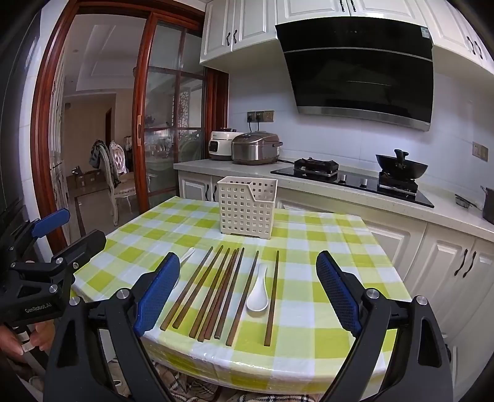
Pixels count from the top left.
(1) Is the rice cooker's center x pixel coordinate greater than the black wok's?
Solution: No
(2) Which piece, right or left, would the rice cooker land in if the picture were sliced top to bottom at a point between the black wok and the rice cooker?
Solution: Left
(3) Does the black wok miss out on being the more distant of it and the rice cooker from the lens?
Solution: Yes
